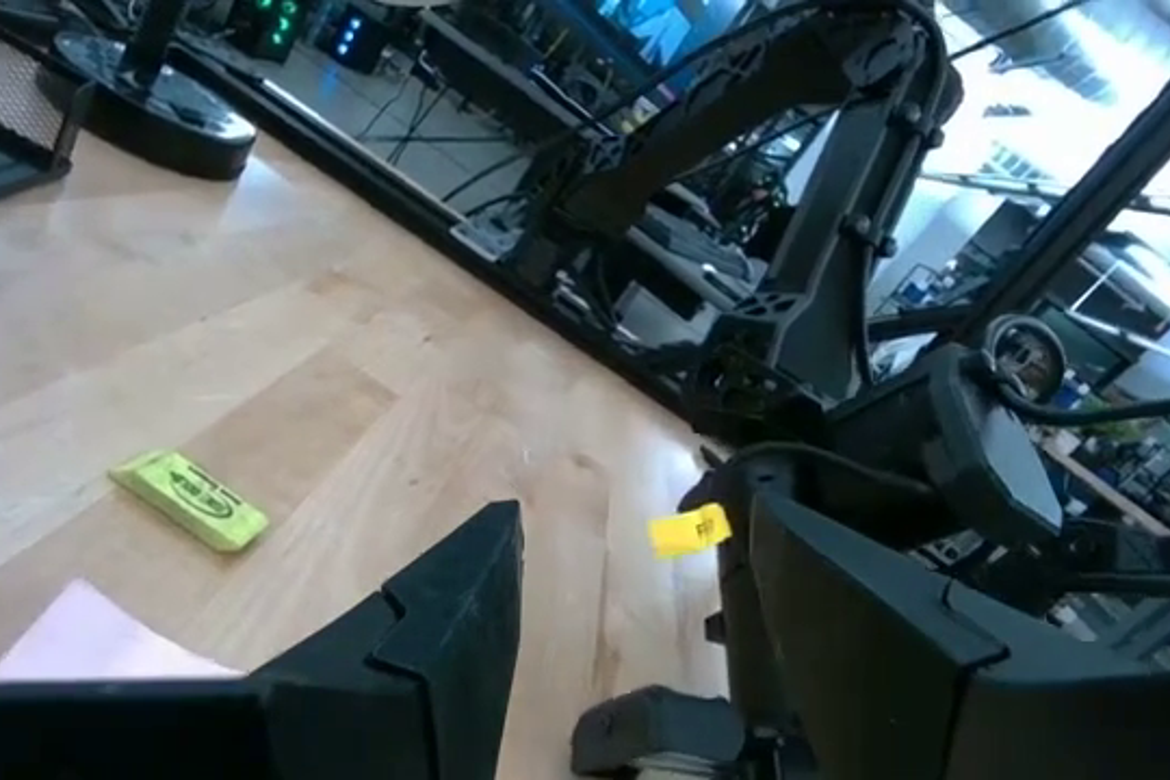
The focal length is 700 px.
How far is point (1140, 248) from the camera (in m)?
4.193
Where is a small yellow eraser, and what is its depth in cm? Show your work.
Location: (159, 475)
Endpoints: (136, 458), (249, 538)
Apparent size = sqrt((249 - 136)^2 + (538 - 458)^2) = 138 px
Actual size: about 4.7 cm
Depth = focal length * actual size / apparent size = 700 * 4.7 / 138 = 23.8 cm
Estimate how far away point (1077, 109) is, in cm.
392.3
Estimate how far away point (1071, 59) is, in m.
3.858
